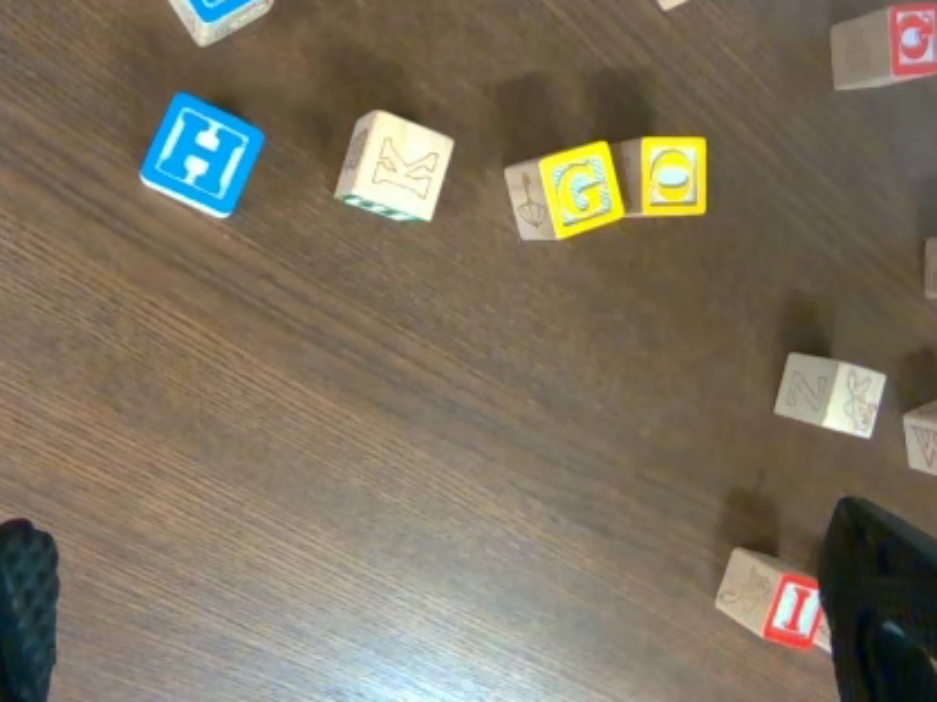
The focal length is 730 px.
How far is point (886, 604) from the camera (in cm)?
7.9
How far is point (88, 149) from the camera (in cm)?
24.6
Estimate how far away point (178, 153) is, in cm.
22.7
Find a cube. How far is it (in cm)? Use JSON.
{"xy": [207, 144], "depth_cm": 23.0}
